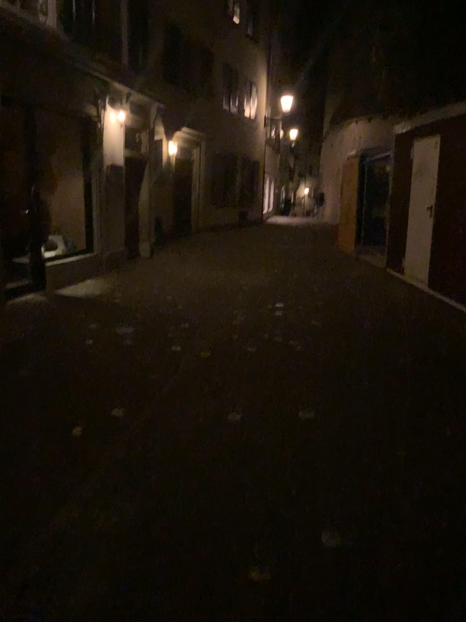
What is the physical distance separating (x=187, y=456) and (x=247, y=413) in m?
0.63

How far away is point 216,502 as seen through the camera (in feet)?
7.90

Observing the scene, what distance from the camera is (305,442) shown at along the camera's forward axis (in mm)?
2939

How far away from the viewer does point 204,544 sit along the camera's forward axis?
215cm

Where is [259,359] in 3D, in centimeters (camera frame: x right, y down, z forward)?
(23, 46, 430)

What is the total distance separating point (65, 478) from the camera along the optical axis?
2.58 metres

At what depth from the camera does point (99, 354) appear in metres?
4.24

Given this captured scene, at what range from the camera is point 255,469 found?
2.67 meters

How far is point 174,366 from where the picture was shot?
4117 mm

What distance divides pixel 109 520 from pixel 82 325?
2.87m

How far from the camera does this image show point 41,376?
12.2 feet

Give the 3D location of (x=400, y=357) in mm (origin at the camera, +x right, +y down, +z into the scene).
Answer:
(1410, 443, 4336)

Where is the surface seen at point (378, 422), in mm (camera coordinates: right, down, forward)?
(897, 725, 3172)

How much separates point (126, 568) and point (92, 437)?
1.07m

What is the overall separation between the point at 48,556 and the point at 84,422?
3.62ft

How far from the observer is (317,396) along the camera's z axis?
141 inches
